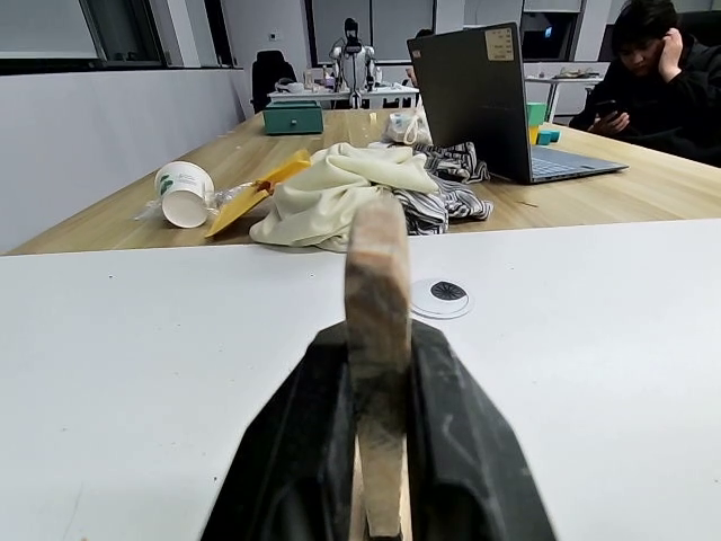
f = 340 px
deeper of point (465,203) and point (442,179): point (442,179)
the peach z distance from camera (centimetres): not in this picture
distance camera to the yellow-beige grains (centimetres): no yellow-beige grains in this image
